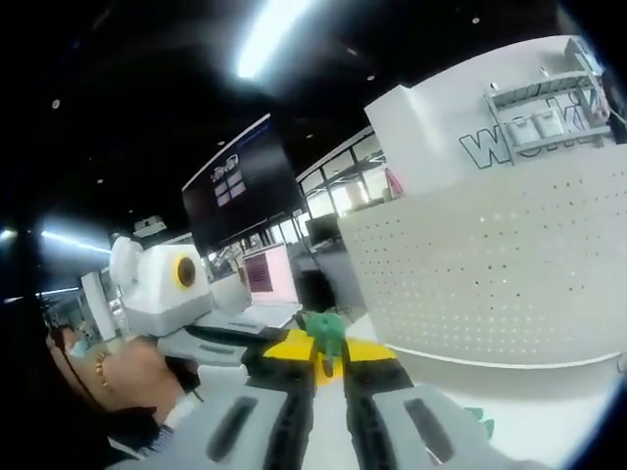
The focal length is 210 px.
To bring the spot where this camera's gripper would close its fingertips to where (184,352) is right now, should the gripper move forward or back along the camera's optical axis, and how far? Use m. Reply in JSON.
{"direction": "back", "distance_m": 0.034}

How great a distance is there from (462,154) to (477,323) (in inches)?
102.00

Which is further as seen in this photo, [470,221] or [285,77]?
[285,77]

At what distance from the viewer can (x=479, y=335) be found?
28.2cm

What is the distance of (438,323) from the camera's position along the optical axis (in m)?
0.355

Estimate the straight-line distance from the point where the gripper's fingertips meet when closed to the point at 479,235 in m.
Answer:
0.260

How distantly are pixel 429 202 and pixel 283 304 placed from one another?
2.113 feet

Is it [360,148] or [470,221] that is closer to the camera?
[470,221]

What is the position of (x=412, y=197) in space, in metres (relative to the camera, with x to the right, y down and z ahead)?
(0.146, -0.073, 0.324)

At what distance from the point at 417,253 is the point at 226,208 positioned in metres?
0.651

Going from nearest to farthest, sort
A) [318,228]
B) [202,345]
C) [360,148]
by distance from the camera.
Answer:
[202,345] → [318,228] → [360,148]

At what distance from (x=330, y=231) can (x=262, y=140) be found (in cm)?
243.9

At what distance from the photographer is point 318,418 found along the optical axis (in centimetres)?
31.9

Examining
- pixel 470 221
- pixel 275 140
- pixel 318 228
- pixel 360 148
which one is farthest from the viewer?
pixel 360 148

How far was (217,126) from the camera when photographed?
2.199 metres

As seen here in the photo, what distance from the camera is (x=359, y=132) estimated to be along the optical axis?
142.04 inches

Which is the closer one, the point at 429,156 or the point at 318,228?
the point at 429,156

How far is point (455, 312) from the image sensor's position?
0.319m

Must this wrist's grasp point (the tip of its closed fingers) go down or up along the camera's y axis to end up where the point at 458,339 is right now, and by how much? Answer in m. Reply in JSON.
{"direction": "down", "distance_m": 0.144}

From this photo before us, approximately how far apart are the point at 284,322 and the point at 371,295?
0.331 m

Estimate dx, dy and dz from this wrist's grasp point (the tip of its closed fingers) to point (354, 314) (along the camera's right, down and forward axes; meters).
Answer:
(0.347, 0.906, 2.426)

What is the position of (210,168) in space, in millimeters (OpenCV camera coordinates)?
(-461, -285, 695)

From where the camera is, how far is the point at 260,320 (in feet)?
2.347

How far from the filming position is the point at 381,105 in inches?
95.63

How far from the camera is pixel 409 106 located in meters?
2.134

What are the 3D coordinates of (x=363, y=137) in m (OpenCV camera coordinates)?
(0.728, -2.003, 3.639)

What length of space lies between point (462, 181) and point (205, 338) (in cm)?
35.3
